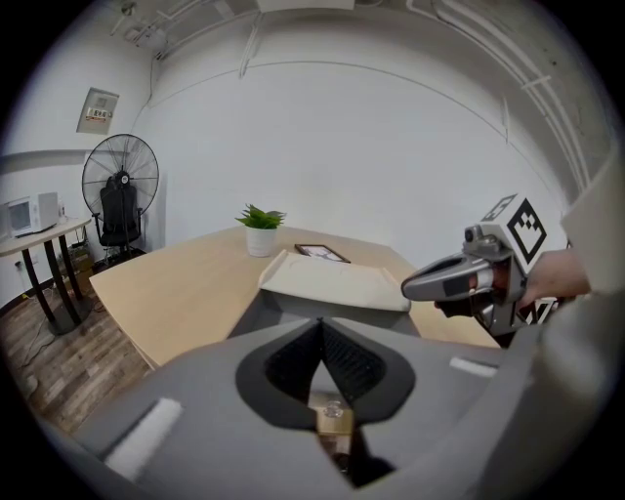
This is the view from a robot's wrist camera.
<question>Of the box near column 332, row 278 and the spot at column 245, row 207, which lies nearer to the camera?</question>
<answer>the box near column 332, row 278</answer>
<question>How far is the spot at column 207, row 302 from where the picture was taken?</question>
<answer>232 mm</answer>
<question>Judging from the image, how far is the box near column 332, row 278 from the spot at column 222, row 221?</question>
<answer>1237 mm</answer>
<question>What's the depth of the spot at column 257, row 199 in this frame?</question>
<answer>1045 mm</answer>
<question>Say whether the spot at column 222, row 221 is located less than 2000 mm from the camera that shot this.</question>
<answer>yes</answer>
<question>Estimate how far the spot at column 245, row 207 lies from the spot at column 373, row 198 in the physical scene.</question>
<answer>959 mm</answer>
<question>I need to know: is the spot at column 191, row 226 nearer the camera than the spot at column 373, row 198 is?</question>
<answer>no</answer>
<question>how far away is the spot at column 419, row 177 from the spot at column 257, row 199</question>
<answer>1204 mm</answer>
